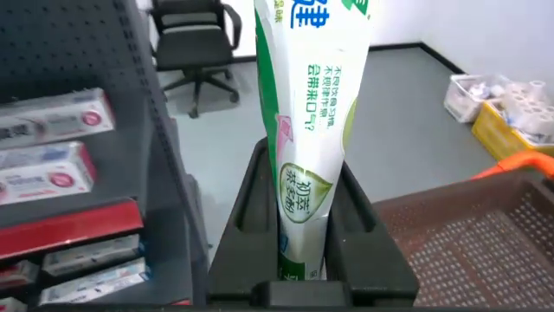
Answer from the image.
quick check: point 165,263 or point 234,150 closer to cam?
A. point 234,150 B. point 165,263

B

ok so point 43,237 and point 225,120, which one is further away from the camera in this shot
A. point 43,237 B. point 225,120

B

What is the distance between the camera and point 53,202?
A. 82.2 centimetres B. 40.2 centimetres

B

How distant is point 234,150 from point 53,202?
A. 258.6 centimetres B. 84.2 centimetres C. 177.9 centimetres D. 122.4 centimetres

C

So how far away from us is point 79,203 in this picture?
A. 75.8 centimetres B. 40.2 centimetres

B

Depth of point 32,213 from the viewer?
A. 164.5 centimetres B. 38.9 centimetres C. 338.4 centimetres D. 80.0 centimetres

B

